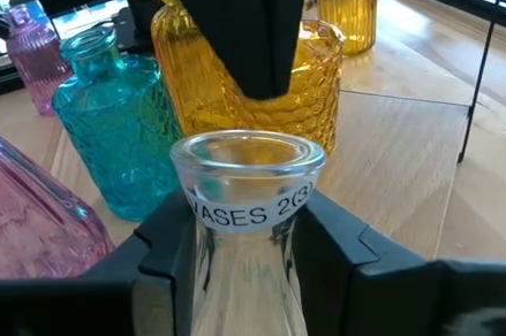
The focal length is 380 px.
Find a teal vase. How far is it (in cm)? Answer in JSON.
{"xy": [113, 109], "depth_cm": 18.5}
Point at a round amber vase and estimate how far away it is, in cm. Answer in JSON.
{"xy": [297, 114], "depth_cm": 20.1}
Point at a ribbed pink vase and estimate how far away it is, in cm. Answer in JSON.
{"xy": [19, 228], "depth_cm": 15.9}
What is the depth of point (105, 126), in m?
0.189
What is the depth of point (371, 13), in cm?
39.5
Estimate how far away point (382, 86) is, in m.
0.358
